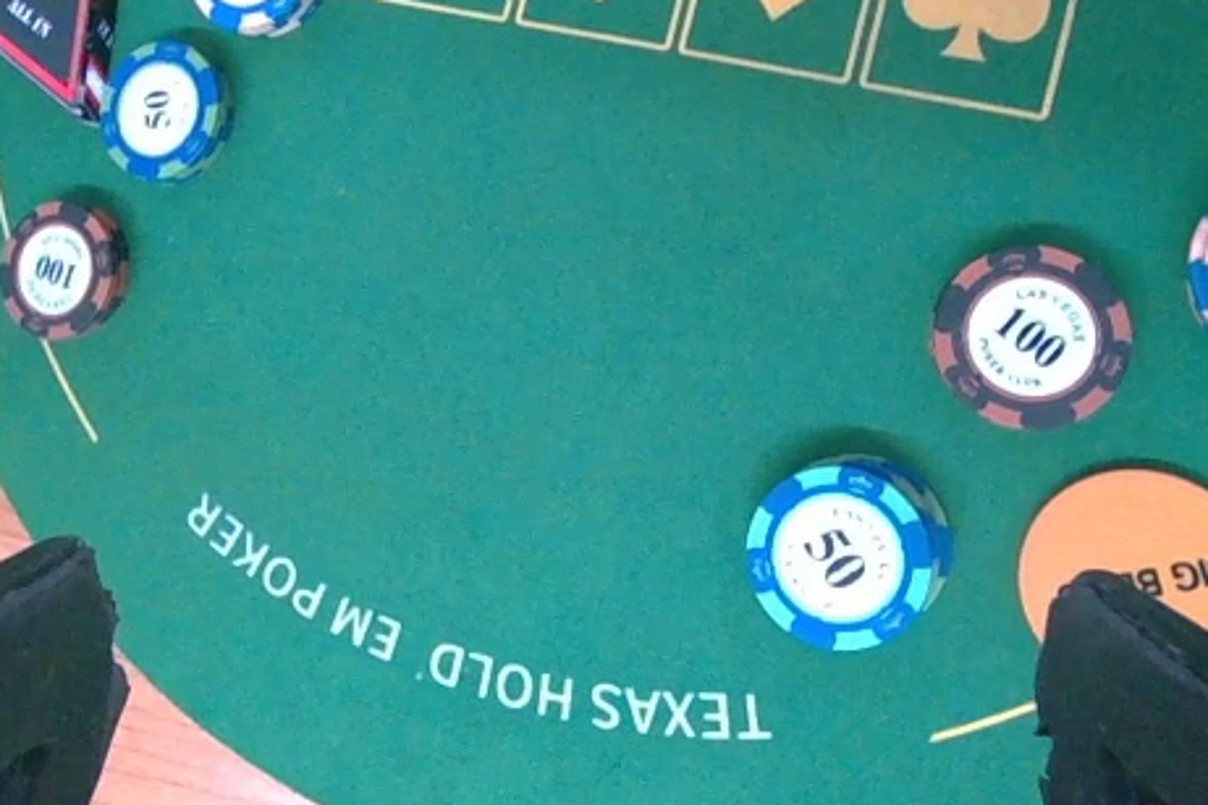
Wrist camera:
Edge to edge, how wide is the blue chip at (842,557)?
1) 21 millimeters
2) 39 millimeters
2) 39 millimeters
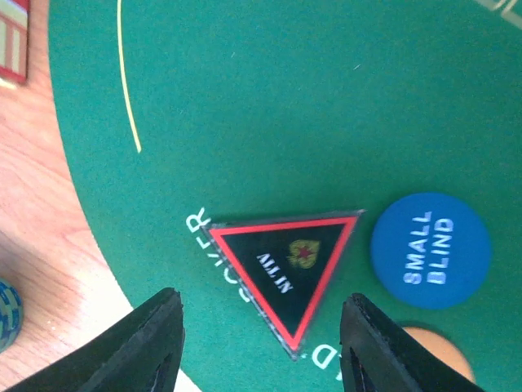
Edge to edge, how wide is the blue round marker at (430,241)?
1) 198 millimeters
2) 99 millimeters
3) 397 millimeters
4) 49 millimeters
4) 49 millimeters
